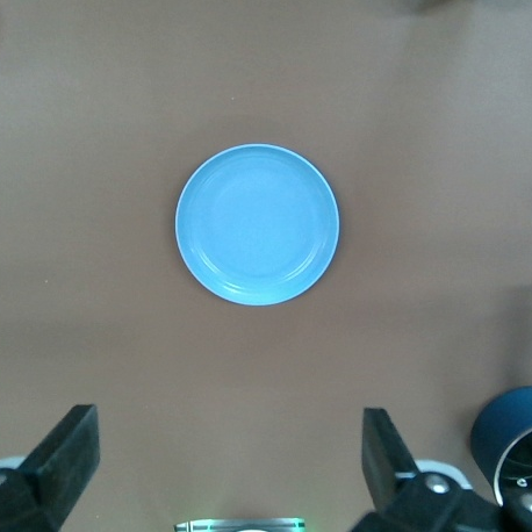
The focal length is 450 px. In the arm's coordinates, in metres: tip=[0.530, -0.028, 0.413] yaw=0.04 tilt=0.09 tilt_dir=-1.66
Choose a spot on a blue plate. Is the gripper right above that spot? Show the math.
Blue plate: pixel (257, 213)
Going straight down, the gripper lands at: (256, 234)
Error right in the picture: about 0.002 m
Error up in the picture: about 0.027 m
Picture right, in the arm's axes = (cos(yaw), sin(yaw)) = (cos(0.04), sin(0.04)) = (0.999, 0.040)
Picture up, in the arm's axes = (-sin(yaw), cos(yaw)) = (-0.040, 0.999)
Move = error right * picture right + error up * picture up = 0.002 * (0.999, 0.040) + 0.027 * (-0.040, 0.999) = (0.001, 0.027) m
Goal = tip + move = (0.530, -0.028) + (0.001, 0.027) = (0.531, -0.001) m
Distance to move = sqrt(0.001^2 + 0.027^2) = 0.027 m
Lined up (within 0.02 m)? 0.027 >= 0.02, so no
